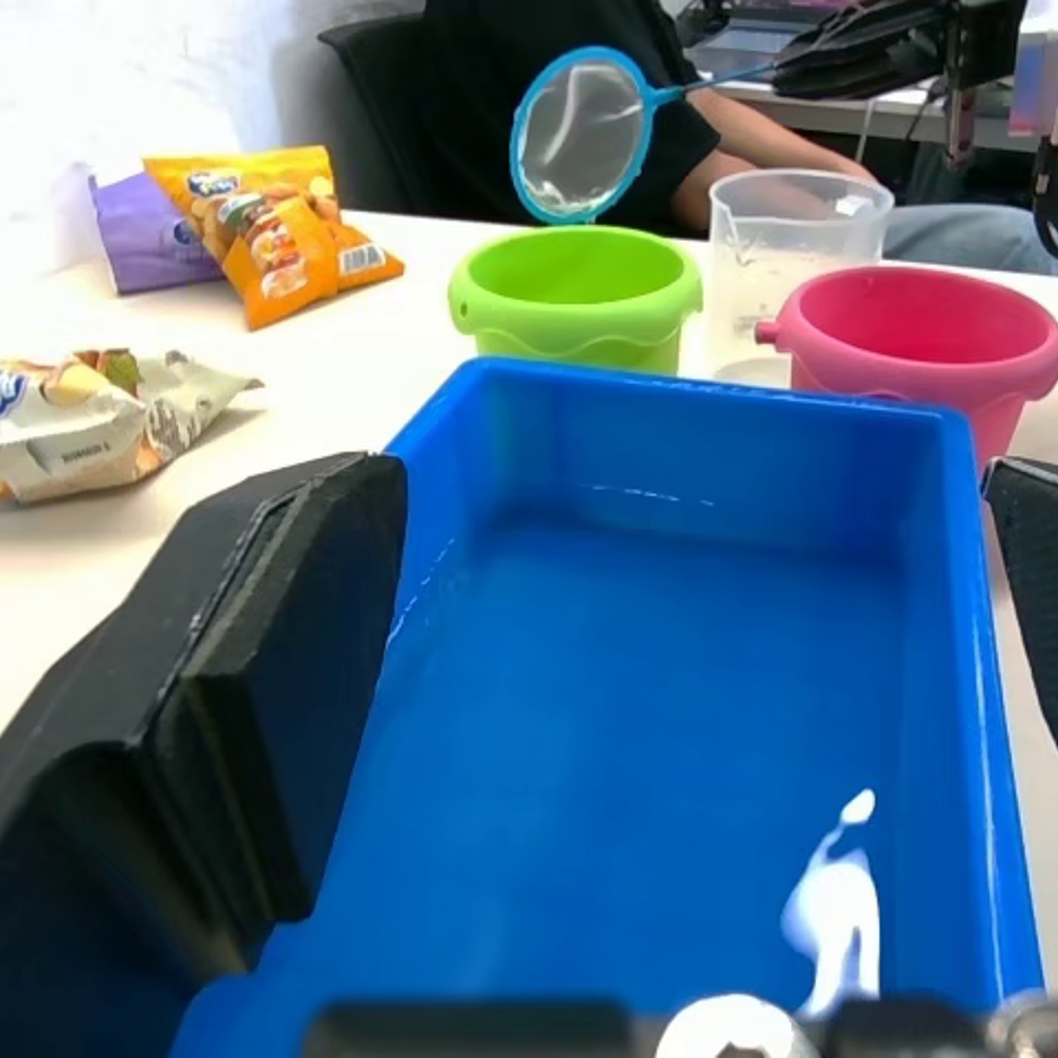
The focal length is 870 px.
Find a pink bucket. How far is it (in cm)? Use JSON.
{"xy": [838, 314], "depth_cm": 38.6}
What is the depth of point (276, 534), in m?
0.07
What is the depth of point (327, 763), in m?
0.07
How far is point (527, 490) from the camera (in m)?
0.35
